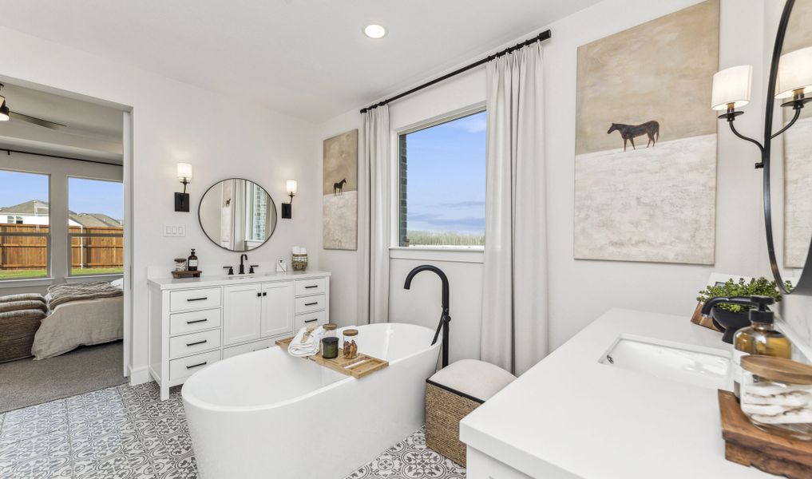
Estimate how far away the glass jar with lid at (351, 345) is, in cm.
196.7
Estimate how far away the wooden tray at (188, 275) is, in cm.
294.3
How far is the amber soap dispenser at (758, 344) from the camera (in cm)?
65.5
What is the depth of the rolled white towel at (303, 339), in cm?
199.6
